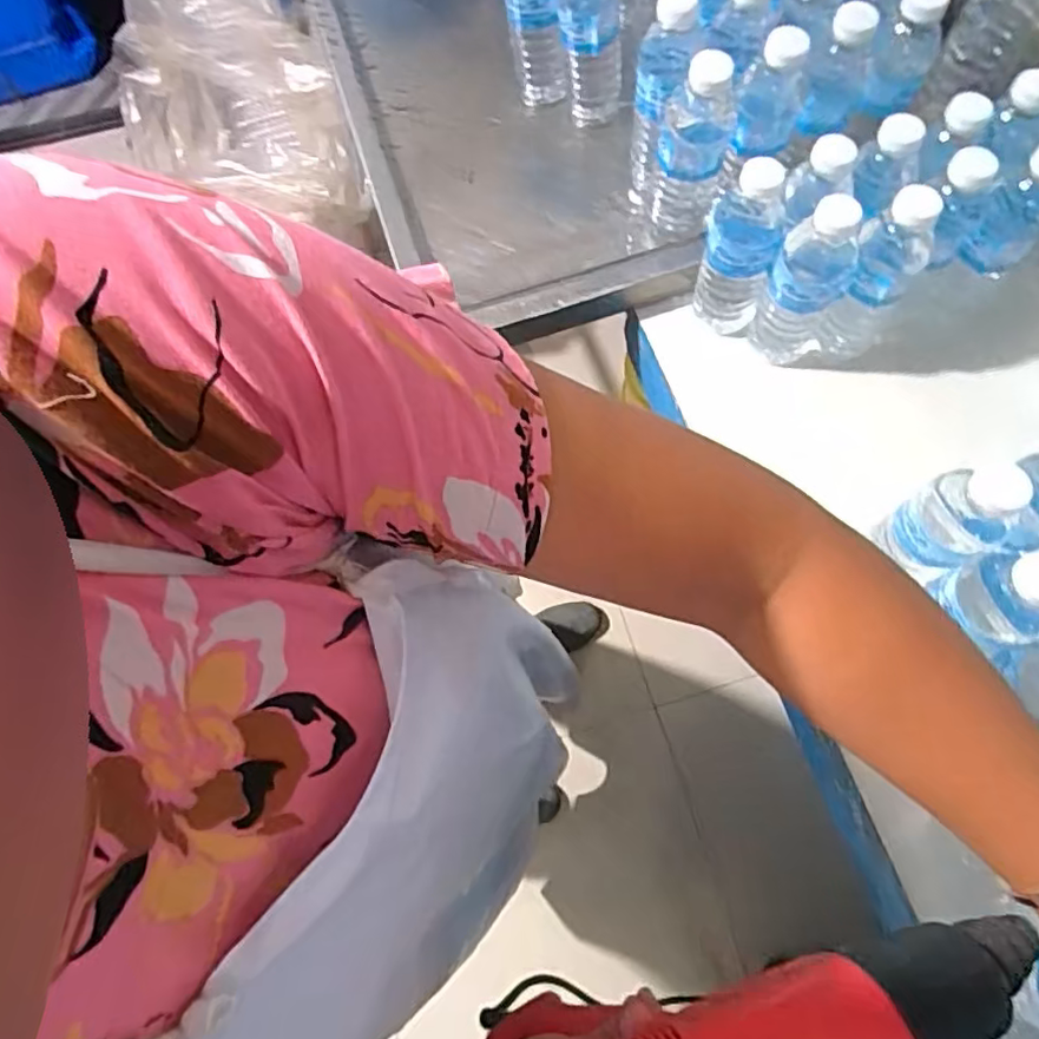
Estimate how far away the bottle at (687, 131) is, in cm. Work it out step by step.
Edge pixels: (717, 49), (671, 236)
True size ≈ 16.6 cm
Size in the image = √((717 - 671)² + (236 - 49)²) = 193 px
Focal length ≈ 680 px
Distance = focal length × true size / size in the image = 680 × 16.6 / 193 = 58.5 cm
